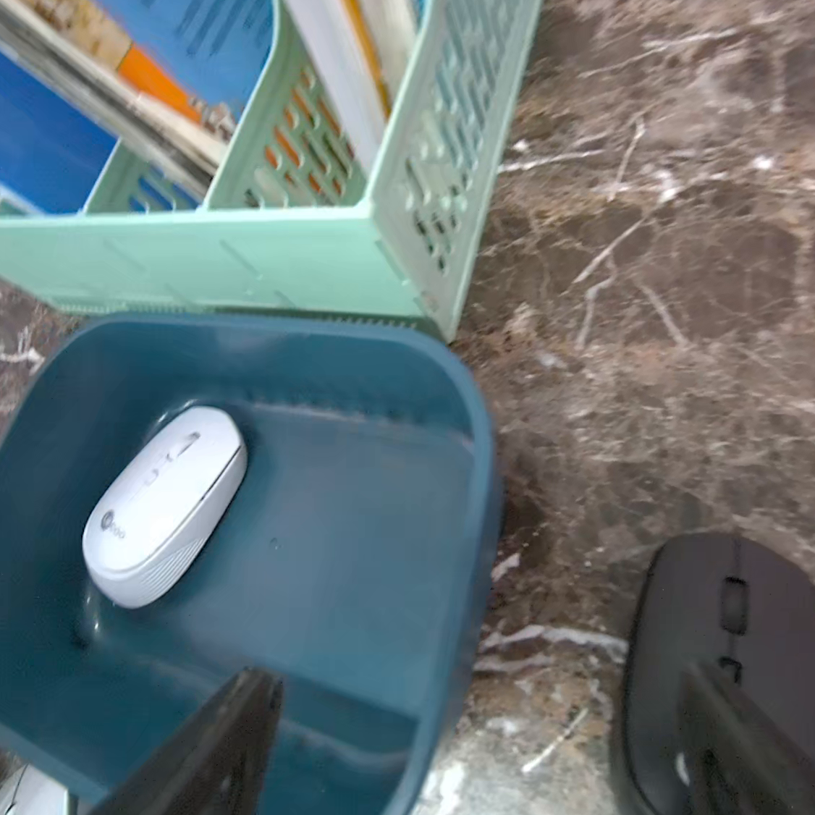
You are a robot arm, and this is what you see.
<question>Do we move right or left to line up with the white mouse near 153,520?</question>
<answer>Left.</answer>
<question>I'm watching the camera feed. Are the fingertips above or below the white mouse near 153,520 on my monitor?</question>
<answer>Below.</answer>
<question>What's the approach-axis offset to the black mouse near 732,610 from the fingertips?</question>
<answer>2.0 inches.</answer>
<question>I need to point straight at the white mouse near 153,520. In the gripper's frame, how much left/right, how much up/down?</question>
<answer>Left: 6.1 inches; down: 2.3 inches.</answer>
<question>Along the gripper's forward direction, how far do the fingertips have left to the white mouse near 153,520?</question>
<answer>4.9 inches.</answer>
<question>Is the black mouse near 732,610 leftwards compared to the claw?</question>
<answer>Nope.</answer>
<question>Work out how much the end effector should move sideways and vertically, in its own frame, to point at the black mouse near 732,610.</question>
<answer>Right: 3.3 inches; down: 1.3 inches.</answer>
